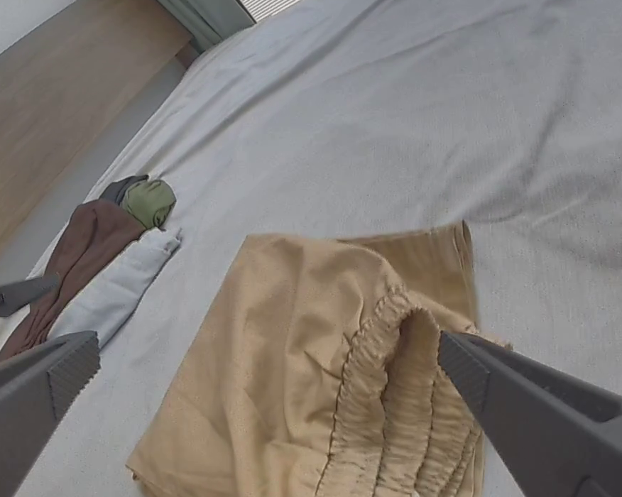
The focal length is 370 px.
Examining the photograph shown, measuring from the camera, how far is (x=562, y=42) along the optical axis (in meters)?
0.298

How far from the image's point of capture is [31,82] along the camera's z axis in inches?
31.88

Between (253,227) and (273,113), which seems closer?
(253,227)

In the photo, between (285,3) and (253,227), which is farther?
(285,3)

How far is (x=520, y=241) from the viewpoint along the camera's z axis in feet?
0.781

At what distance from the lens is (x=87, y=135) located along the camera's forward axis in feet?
3.143

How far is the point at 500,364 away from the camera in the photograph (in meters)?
0.075

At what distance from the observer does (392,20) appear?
53.9 cm

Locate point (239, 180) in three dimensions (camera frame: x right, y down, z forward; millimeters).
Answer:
(-100, -93, 505)

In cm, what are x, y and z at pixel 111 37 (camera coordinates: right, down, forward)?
(-68.6, -70.0, 100.6)

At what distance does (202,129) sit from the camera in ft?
2.343

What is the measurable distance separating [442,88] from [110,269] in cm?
49.5

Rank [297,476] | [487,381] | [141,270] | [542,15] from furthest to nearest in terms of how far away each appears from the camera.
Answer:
[141,270]
[542,15]
[297,476]
[487,381]

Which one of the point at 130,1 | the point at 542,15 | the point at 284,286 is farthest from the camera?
the point at 130,1

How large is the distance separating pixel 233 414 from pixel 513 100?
341 millimetres

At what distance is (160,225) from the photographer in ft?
1.842

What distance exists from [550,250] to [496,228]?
0.139ft

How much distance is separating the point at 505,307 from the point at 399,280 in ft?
0.228

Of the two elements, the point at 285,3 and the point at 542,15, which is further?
the point at 285,3

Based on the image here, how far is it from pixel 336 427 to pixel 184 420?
117 millimetres

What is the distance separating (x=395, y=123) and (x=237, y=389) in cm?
30.3

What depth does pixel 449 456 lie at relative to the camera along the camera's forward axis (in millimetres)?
188

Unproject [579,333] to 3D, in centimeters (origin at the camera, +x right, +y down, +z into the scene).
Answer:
(15.0, 5.4, 18.9)
